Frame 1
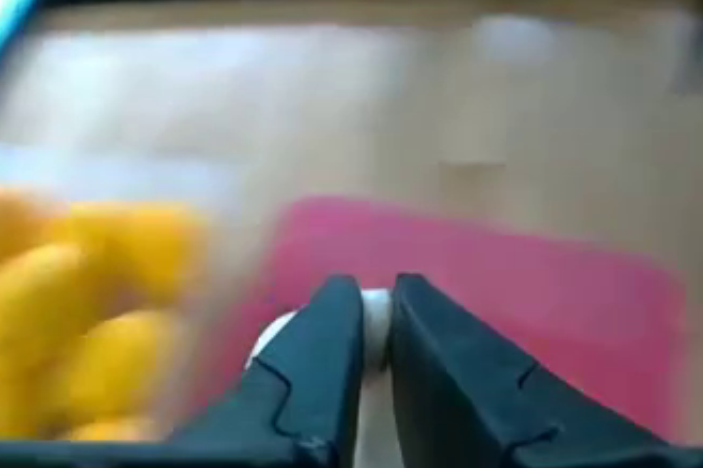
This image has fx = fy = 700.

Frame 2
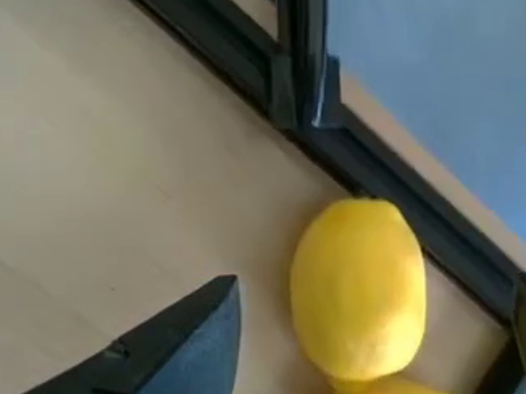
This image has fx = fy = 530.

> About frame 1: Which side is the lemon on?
left
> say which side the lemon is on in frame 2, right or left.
right
